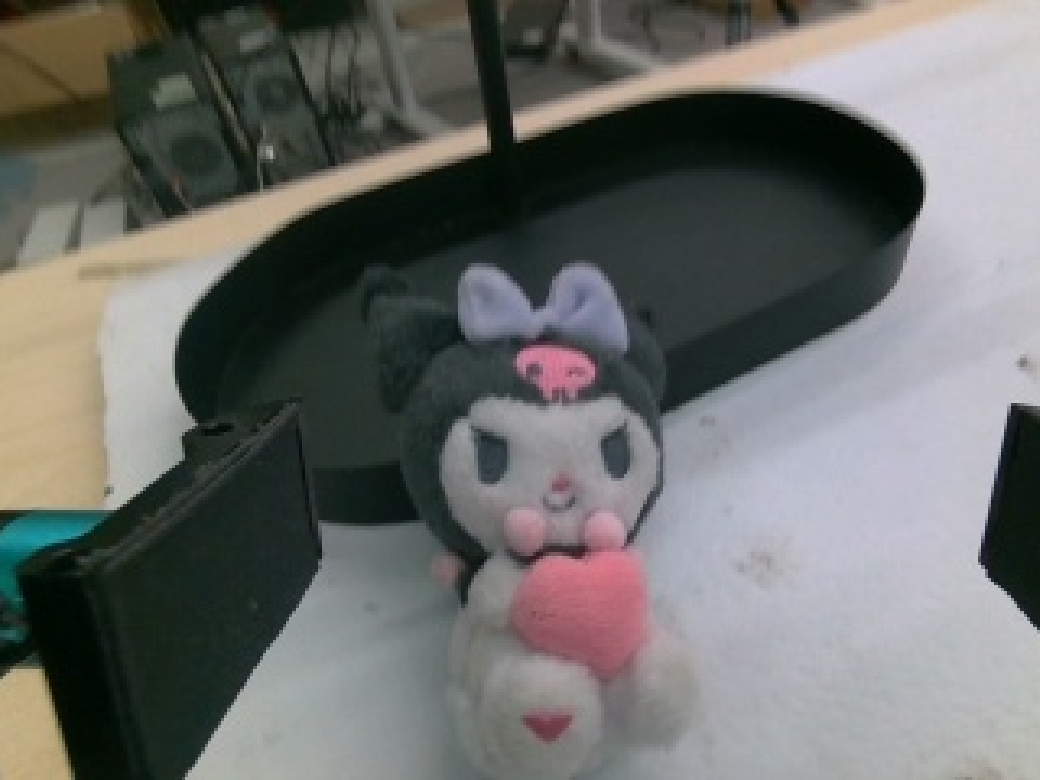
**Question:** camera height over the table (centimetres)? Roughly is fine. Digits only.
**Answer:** 18

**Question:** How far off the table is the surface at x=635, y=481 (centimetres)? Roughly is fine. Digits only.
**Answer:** 5

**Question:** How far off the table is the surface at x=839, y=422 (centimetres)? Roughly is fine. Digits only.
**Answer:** 0

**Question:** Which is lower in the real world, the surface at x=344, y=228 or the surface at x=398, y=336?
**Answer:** surface at x=344, y=228

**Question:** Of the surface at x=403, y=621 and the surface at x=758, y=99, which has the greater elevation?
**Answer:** surface at x=758, y=99

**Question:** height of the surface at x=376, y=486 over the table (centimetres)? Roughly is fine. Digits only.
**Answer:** 2

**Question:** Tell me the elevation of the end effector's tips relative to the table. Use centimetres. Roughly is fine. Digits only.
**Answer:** 9

